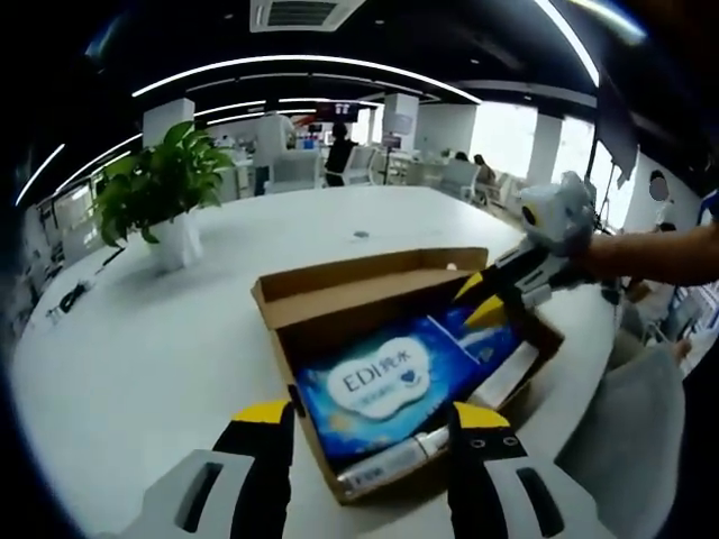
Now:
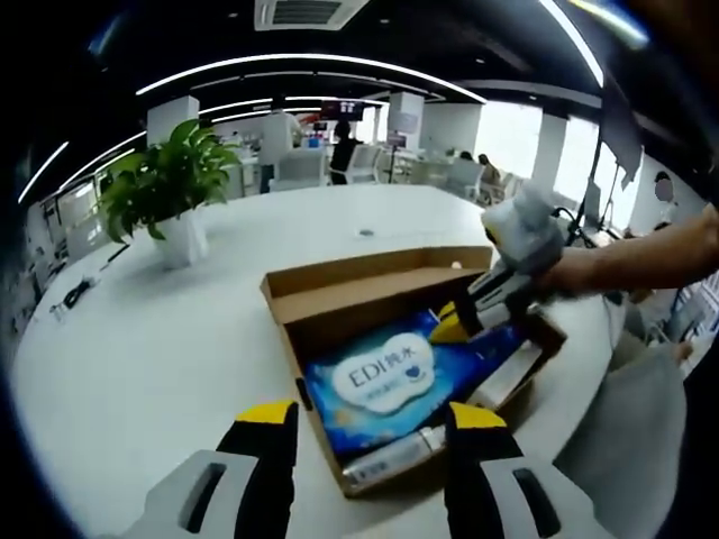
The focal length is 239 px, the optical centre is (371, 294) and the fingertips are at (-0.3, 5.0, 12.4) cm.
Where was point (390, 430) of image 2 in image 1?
[385, 436]
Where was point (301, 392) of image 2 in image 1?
[294, 398]
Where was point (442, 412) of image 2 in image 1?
[440, 415]
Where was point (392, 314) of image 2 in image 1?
[388, 318]
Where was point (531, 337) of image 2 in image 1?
[528, 339]
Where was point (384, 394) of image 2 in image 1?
[379, 399]
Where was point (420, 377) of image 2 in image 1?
[416, 382]
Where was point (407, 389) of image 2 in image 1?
[402, 394]
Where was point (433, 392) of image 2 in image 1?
[428, 397]
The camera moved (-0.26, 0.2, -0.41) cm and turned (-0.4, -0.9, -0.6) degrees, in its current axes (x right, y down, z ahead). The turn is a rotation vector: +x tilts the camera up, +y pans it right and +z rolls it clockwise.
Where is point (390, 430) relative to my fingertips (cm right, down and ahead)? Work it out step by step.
In image 1: (385, 436)
Lens distortion: too large to triangulate
Depth ≈ 18.9 cm
Right of the camera ≈ 1.7 cm
Down from the camera ≈ 12.2 cm
From the fingertips = (right, down, depth) - fingertips = (1.7, 12.2, 18.9) - (-0.3, 5.0, 12.4) = (2.0, 7.2, 6.5) cm
If I closed now, would that point be between the fingertips? no
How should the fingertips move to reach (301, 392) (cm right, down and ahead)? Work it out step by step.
In image 1: (294, 398)
Lens distortion: small
Corrected for the turn = (294, 398) rotated by (0.4, 0.9, 0.6) degrees = (297, 395)
Shift in x = 297 - 301 = -4 px, too small to triangulate
Depth ≈ 16.3 cm
Right of the camera ≈ -5.3 cm
Down from the camera ≈ 7.3 cm
From the fingertips = (right, down, depth) - fingertips = (-5.3, 7.3, 16.3) - (-0.3, 5.0, 12.4) = (-5.0, 2.3, 3.9) cm
If I closed now, would that point be between the fingertips? no
